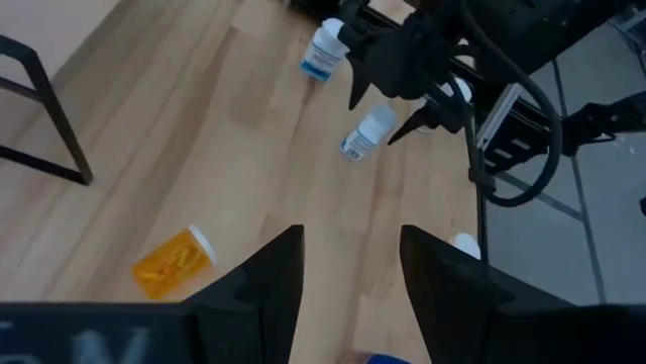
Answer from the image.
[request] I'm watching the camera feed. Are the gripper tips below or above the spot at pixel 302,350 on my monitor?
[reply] In the image, the gripper tips are above the spot at pixel 302,350.
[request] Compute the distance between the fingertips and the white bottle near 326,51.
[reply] The gap is 40.7 centimetres.
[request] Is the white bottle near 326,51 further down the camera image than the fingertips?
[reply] No.
